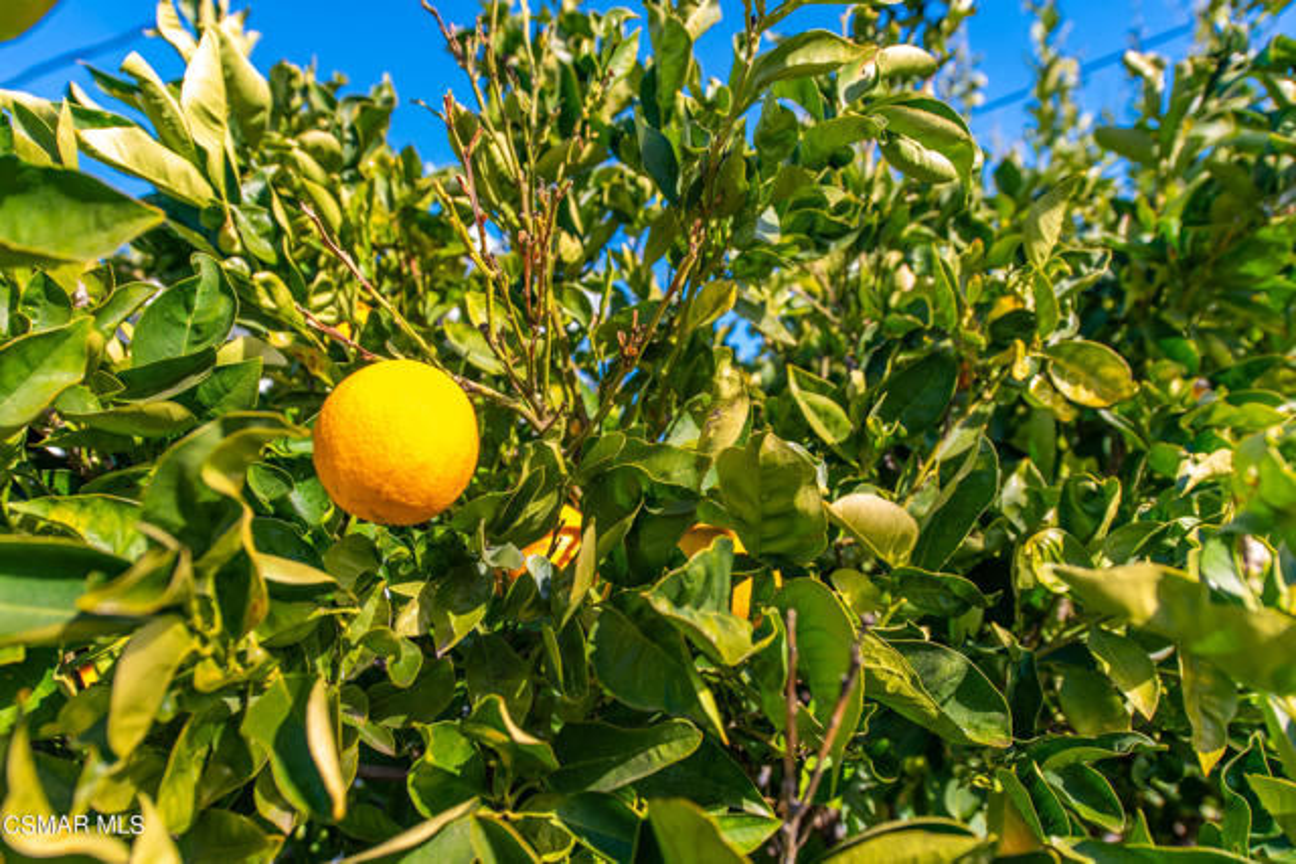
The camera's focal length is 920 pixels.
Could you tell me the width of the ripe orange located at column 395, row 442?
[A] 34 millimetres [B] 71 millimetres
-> B
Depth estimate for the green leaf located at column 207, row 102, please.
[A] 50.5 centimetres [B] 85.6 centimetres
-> A
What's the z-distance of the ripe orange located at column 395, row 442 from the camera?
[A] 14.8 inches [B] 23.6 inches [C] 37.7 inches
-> A
